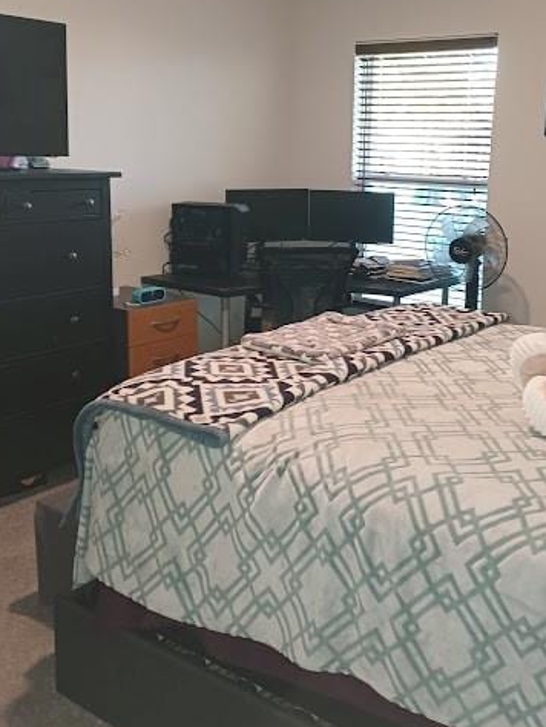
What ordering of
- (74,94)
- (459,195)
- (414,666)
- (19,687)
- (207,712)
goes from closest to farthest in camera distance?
(414,666), (207,712), (19,687), (74,94), (459,195)

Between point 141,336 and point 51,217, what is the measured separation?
2.50 feet

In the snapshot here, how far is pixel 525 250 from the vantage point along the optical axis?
418 centimetres

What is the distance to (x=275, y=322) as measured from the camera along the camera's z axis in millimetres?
4073

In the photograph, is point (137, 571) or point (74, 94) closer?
point (137, 571)

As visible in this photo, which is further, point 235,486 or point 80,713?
point 80,713

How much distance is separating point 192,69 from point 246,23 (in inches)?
20.0

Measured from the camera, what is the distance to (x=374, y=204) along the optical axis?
4461mm

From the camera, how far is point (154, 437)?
75.5 inches

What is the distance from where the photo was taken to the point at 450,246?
412 cm

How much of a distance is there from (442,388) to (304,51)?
10.9 ft

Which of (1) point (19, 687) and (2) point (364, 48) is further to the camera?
(2) point (364, 48)

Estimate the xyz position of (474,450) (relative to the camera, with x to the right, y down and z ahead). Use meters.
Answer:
(0.43, 0.18, 1.70)

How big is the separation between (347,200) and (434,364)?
2310 mm

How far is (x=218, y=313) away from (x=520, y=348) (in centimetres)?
274

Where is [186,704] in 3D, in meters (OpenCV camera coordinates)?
(-0.19, 0.75, 1.89)

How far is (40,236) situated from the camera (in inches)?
123

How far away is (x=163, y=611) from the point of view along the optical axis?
6.19 feet

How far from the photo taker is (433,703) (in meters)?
1.50

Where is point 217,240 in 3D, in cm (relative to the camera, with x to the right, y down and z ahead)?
(-28, -62, 404)

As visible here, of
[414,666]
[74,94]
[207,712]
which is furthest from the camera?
[74,94]

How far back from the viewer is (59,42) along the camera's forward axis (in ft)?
10.7

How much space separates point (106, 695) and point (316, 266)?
7.47 ft
